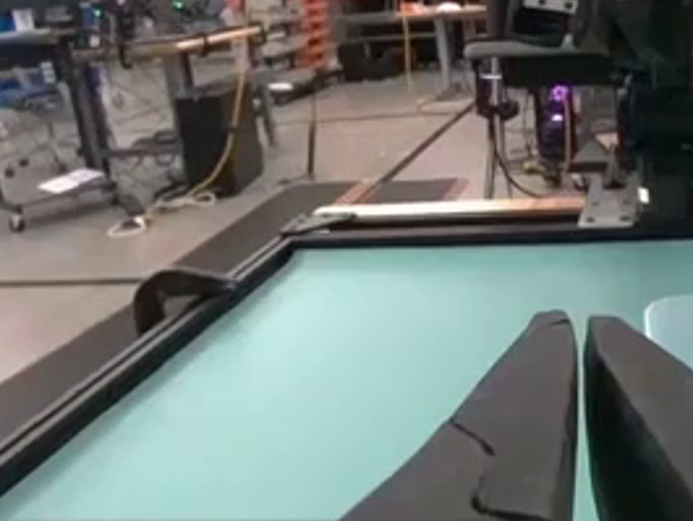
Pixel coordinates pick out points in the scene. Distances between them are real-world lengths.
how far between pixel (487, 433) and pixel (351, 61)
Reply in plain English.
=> From pixel (487, 433) to pixel (351, 61) it is 584.5 centimeters.
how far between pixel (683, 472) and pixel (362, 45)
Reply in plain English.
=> From pixel (683, 472) to pixel (362, 45) it is 582.3 centimeters.
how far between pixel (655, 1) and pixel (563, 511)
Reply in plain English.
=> From pixel (655, 1) to pixel (563, 511) it is 66.5 centimeters.
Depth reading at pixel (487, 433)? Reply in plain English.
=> In camera coordinates, pixel (487, 433) has a depth of 7.3 centimeters.
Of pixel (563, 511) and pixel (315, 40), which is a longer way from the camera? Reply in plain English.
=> Seen from the camera, of pixel (563, 511) and pixel (315, 40) the further one is pixel (315, 40).
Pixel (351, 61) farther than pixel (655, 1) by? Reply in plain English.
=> The distance from the camera to pixel (351, 61) exceeds that to pixel (655, 1) by 511.3 centimeters.
